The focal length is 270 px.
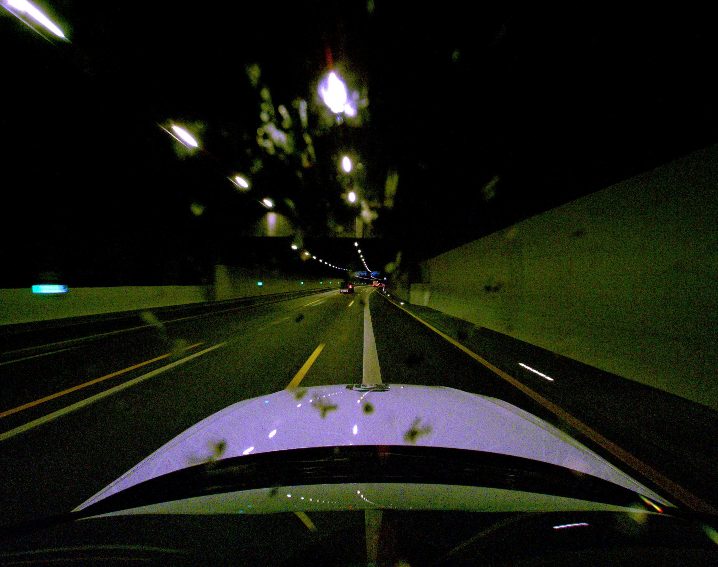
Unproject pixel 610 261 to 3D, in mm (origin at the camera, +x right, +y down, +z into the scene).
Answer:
(4147, -340, 4518)

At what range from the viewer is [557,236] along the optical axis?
5662 mm

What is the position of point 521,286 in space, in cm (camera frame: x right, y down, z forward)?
(420, 12, 718)

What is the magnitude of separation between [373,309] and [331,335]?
789cm

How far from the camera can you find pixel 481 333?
24.9ft

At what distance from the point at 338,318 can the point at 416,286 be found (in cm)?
890

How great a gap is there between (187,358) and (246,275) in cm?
2325

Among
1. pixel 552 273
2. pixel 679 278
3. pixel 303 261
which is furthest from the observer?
pixel 303 261

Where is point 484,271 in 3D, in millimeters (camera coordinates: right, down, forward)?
(4193, -356, 9393)

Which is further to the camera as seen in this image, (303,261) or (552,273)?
(303,261)

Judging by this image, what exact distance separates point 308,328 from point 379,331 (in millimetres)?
2420

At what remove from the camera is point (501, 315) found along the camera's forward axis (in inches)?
313

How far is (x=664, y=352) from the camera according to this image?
3626 mm

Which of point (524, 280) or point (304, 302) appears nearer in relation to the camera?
point (524, 280)

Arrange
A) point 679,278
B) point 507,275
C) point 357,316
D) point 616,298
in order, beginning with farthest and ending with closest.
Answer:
point 357,316 > point 507,275 > point 616,298 > point 679,278

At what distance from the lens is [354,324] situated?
32.7 feet

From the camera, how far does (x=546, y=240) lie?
6020 mm

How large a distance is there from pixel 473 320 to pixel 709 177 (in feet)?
23.5

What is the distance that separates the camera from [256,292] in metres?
29.7

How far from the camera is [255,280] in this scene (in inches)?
1156

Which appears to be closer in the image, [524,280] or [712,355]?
[712,355]

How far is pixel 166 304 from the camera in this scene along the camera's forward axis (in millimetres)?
16874

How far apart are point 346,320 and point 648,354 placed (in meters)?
8.70
